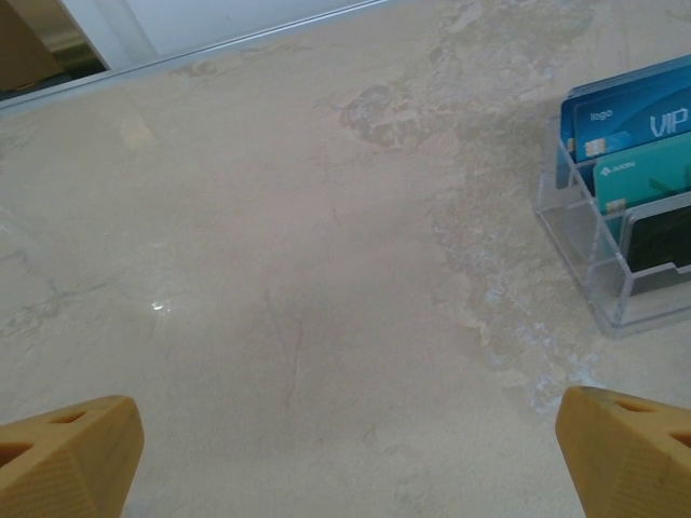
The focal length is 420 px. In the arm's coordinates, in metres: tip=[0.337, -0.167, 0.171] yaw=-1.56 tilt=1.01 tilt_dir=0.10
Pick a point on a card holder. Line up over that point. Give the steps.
Card holder: pixel (632, 313)
Going straight down, the gripper lands at: (383, 471)
Gap right in the picture ≈ 0.147 m
Gap up in the picture ≈ 0.080 m
Picture right, in the arm's axes = (cos(yaw), sin(yaw)) = (cos(-1.56), sin(-1.56)) = (0.011, -1.000)
Picture up, in the arm's axes = (-sin(yaw), cos(yaw)) = (1.000, 0.011)
Move = gap right · picture right + gap up · picture up = 0.147 · (0.011, -1.000) + 0.080 · (1.000, 0.011) = (0.082, -0.146) m
Target = tip + move = (0.337, -0.167) + (0.082, -0.146) = (0.419, -0.313) m
Distance to move = √(0.082² + (-0.146)²) = 0.167 m
Lined up already (within 0.02 m)? 0.167 ≥ 0.02, so no
